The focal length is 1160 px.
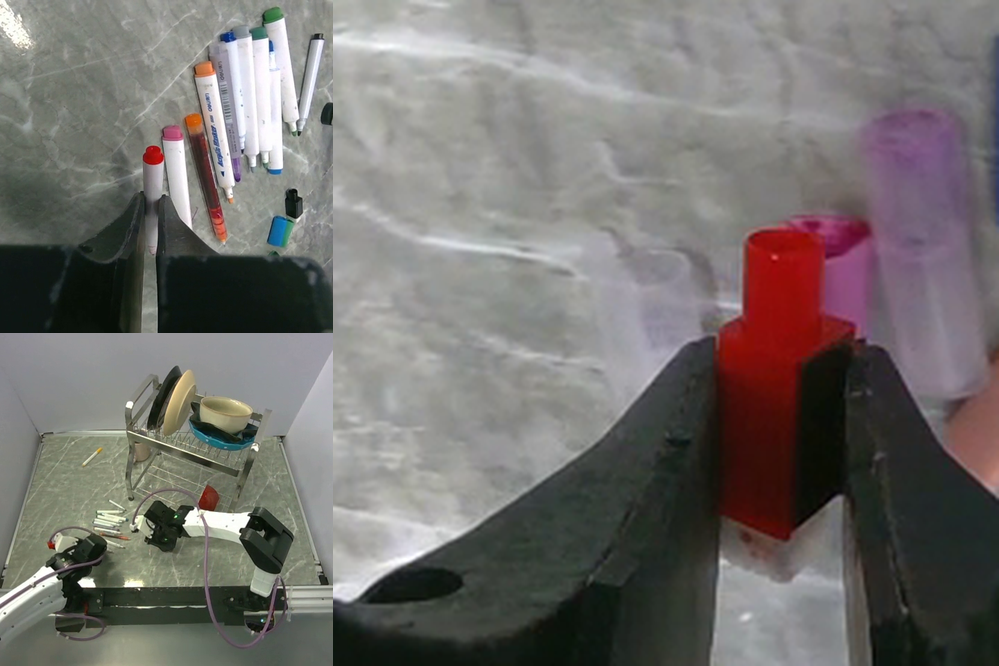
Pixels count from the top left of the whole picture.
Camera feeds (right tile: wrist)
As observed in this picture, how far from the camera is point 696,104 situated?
15.0cm

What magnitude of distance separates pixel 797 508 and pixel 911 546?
0.182ft

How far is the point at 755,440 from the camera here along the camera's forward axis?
0.447ft

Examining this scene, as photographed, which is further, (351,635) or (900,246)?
(900,246)

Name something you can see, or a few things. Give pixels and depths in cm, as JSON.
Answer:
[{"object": "red cap", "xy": [779, 372], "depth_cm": 13.2}]

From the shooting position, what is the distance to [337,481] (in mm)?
196

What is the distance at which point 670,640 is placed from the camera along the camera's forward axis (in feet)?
0.333

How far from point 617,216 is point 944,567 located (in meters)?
0.092

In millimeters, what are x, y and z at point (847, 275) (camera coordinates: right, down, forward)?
(24, -8, 150)

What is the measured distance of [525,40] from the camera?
149mm

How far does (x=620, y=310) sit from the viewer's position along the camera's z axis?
170 mm

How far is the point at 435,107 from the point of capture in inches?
6.15

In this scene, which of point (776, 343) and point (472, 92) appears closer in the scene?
point (776, 343)

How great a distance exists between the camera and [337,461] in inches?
7.63

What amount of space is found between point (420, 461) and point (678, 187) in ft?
0.216

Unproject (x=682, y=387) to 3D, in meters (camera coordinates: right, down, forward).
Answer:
(0.002, 0.006, 0.127)

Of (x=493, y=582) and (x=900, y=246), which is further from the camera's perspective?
(x=900, y=246)

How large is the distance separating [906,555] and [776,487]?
0.186 ft
